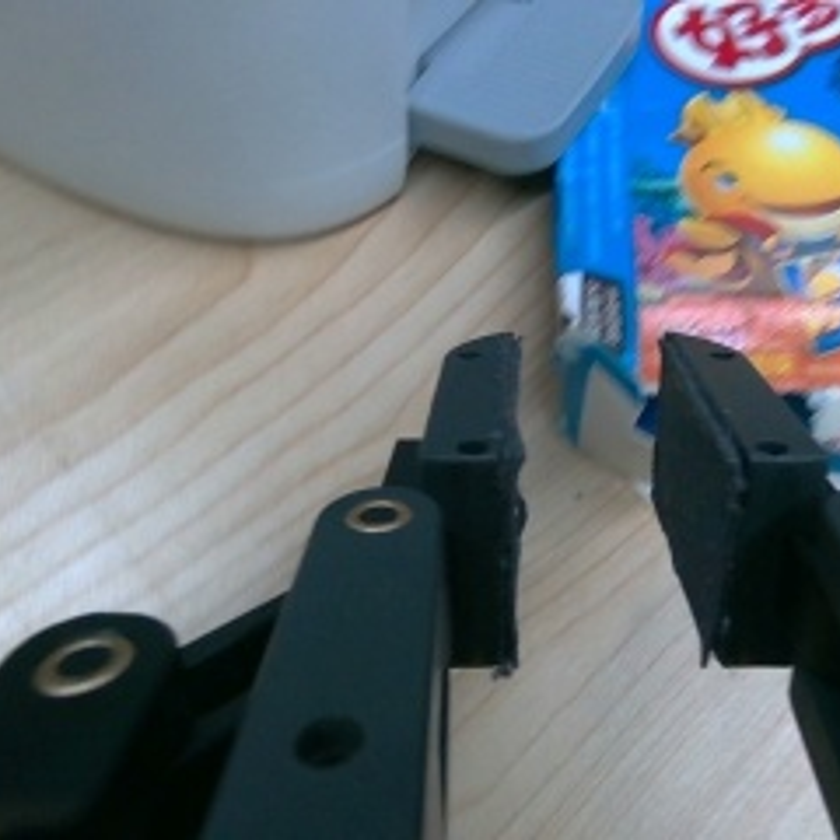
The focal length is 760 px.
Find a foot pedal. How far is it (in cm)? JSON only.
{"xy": [530, 89], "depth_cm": 17.7}
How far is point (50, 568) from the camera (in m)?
0.15
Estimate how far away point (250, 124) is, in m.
0.16
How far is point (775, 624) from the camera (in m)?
0.09
